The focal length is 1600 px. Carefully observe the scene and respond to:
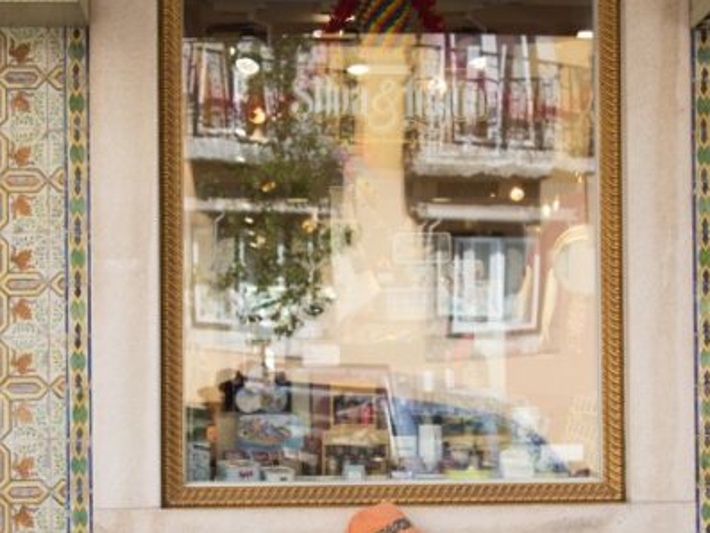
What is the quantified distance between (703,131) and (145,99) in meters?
1.83

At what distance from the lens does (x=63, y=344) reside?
16.8ft

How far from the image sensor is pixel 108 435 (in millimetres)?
5100

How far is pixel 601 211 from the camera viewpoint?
5390 millimetres

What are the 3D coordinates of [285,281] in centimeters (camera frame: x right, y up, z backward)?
(-24, -5, -553)

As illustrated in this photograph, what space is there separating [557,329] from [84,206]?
165cm

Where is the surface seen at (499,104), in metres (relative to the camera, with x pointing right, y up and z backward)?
(0.51, 0.57, -5.67)

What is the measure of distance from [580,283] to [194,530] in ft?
5.11

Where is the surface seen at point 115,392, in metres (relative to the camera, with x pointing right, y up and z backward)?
(-0.77, -0.41, -5.11)

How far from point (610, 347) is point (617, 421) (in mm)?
245

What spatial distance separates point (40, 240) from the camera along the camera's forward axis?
5.13m

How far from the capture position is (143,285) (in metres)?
5.14

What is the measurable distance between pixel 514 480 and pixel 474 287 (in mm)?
714

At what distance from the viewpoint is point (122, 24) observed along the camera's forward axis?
17.1 ft

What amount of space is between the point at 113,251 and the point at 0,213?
0.38 m

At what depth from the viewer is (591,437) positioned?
536 cm

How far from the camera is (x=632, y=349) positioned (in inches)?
207

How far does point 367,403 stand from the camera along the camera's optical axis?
5.49m
